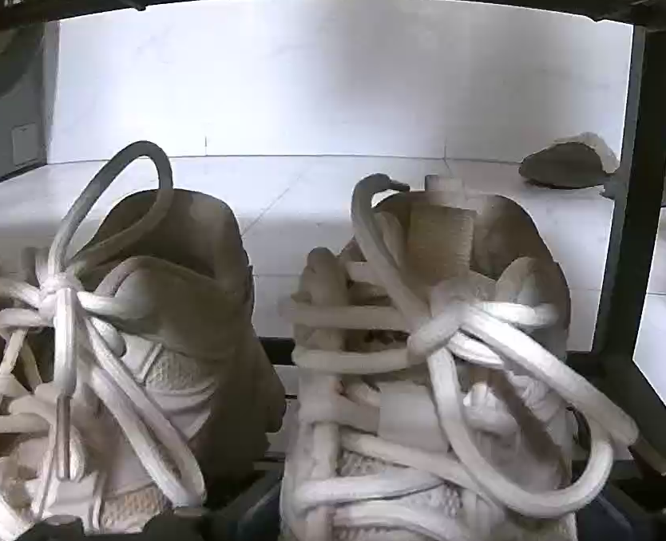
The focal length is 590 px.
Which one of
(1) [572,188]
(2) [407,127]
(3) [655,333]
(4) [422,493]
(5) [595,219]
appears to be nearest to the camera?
(4) [422,493]

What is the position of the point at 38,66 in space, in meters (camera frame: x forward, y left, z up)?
(1.384, 0.796, 0.553)

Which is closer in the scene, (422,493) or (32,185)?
(422,493)

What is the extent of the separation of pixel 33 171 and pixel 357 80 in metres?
0.812

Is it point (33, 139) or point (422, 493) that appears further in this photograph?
point (33, 139)

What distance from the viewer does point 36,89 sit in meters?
1.391

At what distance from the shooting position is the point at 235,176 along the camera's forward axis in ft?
3.504

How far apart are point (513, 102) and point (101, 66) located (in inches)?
40.20

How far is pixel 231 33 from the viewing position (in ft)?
4.375

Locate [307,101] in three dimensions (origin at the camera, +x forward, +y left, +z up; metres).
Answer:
(1.361, 0.069, 0.396)

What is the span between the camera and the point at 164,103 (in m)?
1.409

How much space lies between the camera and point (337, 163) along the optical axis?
3.943 ft

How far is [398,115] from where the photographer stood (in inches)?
52.69

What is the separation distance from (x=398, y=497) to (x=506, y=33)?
1321 mm

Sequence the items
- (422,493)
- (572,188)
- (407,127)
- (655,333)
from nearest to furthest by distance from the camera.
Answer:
(422,493), (655,333), (572,188), (407,127)

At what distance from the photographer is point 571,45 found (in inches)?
47.42

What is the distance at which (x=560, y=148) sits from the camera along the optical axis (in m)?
1.079

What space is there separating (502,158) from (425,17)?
0.372 metres

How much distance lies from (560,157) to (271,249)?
2.223 feet

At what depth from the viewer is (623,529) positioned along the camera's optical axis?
8.7 centimetres

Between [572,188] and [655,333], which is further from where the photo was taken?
[572,188]

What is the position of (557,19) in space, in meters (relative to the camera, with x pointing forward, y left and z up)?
(1.195, -0.480, 0.584)

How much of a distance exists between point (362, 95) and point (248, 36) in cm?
30.9
